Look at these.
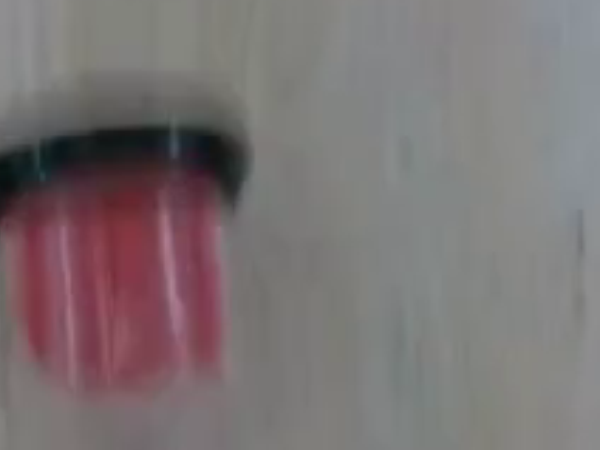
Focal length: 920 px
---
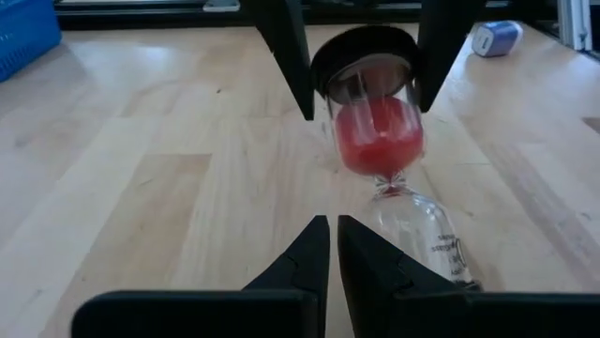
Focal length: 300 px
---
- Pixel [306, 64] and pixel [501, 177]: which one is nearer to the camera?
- pixel [306, 64]
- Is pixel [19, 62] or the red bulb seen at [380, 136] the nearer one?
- the red bulb seen at [380, 136]
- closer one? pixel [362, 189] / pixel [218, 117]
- pixel [362, 189]
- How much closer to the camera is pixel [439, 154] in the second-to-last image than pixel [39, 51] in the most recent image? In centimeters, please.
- 16.3cm
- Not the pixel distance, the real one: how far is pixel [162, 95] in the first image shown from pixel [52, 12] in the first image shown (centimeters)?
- 2.6cm
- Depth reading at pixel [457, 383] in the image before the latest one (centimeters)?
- 17.3cm
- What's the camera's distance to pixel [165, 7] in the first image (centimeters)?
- 17.9cm
